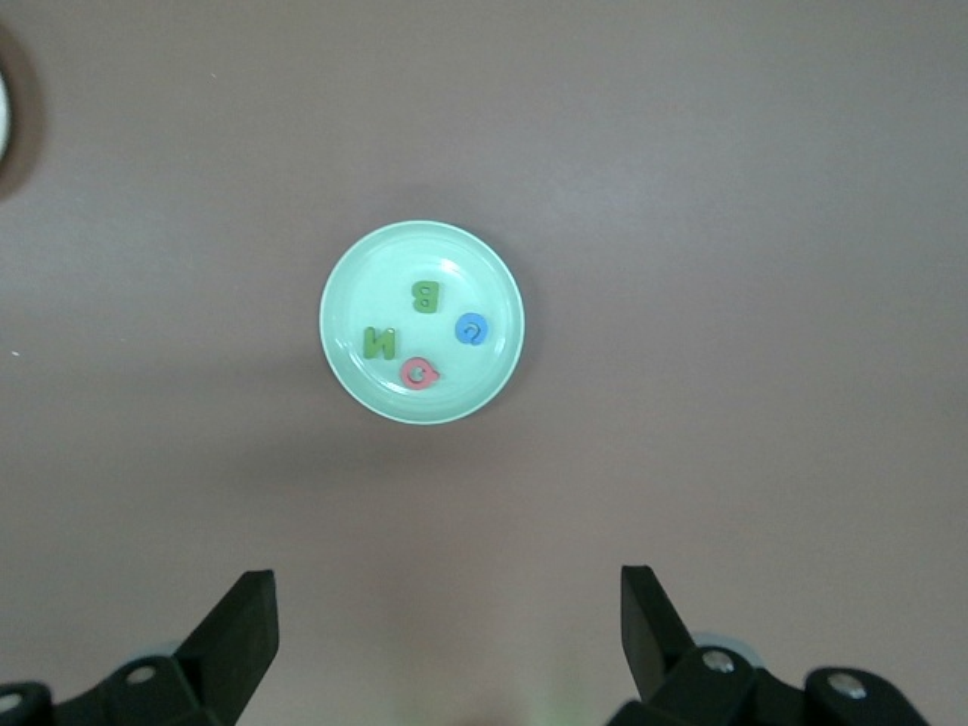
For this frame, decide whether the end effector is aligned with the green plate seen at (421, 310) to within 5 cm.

No

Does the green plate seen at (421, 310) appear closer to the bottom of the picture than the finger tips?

No.

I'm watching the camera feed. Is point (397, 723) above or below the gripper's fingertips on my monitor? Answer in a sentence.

In the image, point (397, 723) is below the gripper's fingertips.

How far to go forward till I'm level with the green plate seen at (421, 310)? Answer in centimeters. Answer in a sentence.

The forward distance from the fingertips along the approach axis to the green plate seen at (421, 310) is 43.3 cm.

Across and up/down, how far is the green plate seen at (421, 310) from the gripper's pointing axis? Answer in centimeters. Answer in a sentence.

In the gripper's frame, pointing the fingers straight at the green plate seen at (421, 310) calls for a shift of 5.1 cm left and 6.5 cm up.

